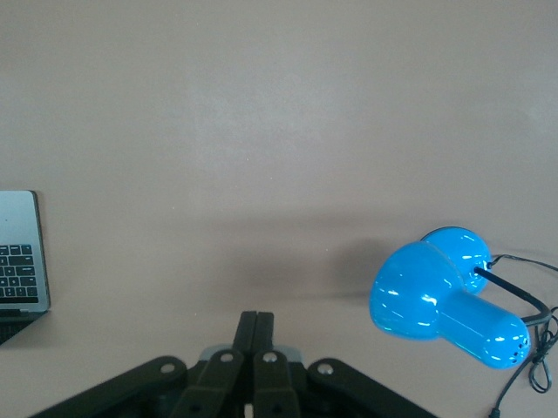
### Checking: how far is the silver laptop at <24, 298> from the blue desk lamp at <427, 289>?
It's about 63.9 cm.

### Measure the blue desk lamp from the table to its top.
It stands 29.3 cm high.

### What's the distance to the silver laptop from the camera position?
The silver laptop sits about 57.5 cm away.

